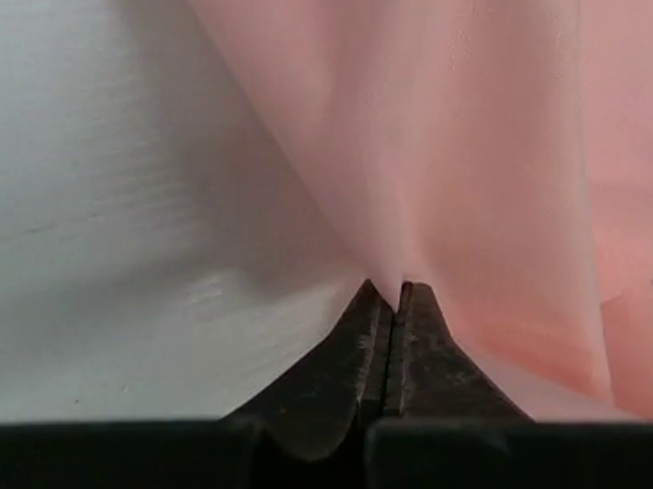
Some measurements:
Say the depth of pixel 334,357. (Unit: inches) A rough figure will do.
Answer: approx. 4 in
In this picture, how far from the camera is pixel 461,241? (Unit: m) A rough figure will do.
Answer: approx. 0.18 m
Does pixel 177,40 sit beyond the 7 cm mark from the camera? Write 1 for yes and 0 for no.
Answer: 1
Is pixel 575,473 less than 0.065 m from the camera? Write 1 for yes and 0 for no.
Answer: 1
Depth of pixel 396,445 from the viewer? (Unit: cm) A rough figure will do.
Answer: approx. 3 cm
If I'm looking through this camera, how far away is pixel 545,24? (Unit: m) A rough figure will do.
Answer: approx. 0.17 m
